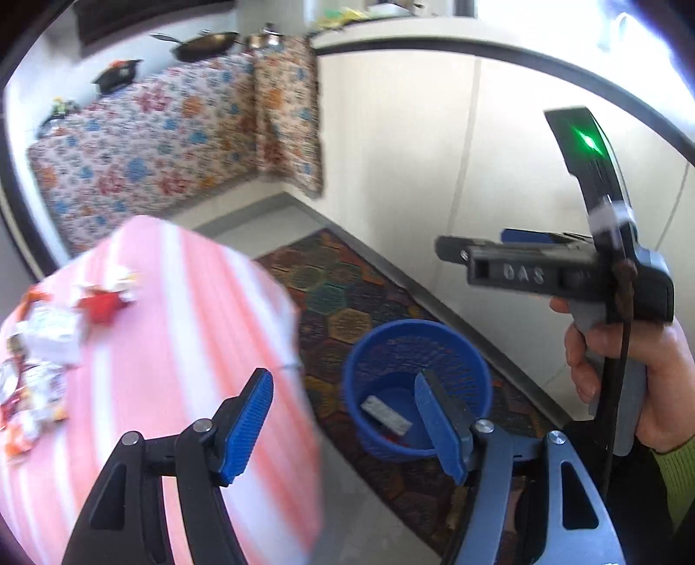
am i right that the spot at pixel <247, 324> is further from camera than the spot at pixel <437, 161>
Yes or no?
No.
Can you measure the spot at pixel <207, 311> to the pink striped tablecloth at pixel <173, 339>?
From the spot at pixel <207, 311> to the pink striped tablecloth at pixel <173, 339> it is 4.2 cm.
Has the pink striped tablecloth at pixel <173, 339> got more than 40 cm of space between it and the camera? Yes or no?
No.
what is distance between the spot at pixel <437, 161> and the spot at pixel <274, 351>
The distance from the spot at pixel <437, 161> to the spot at pixel <274, 351> is 52.9 cm.
